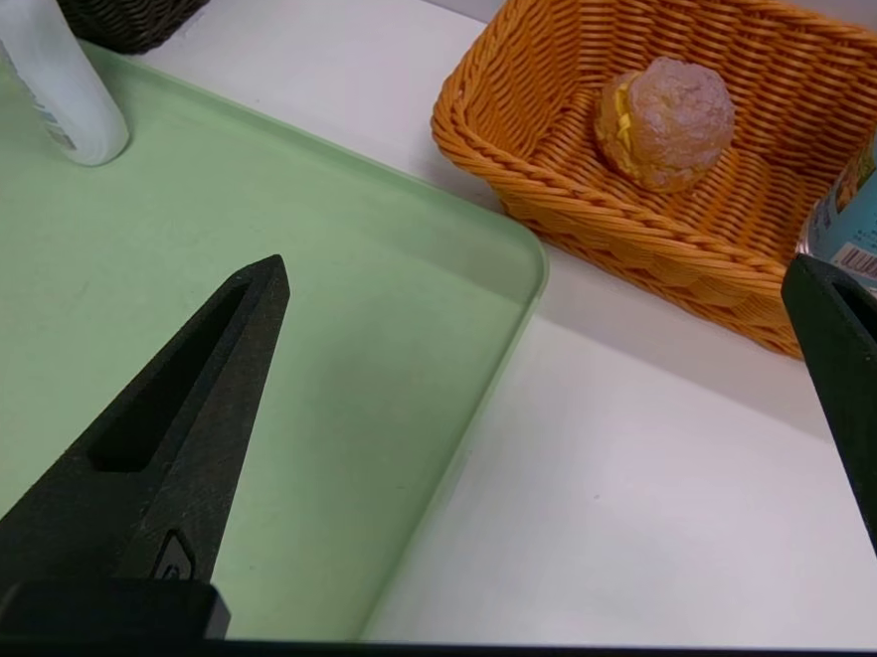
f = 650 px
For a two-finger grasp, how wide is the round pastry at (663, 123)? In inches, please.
2.9

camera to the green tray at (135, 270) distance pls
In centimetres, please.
34.6

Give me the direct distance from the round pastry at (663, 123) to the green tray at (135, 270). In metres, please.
0.295

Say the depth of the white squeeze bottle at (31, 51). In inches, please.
12.2

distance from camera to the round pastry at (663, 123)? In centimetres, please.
34.6

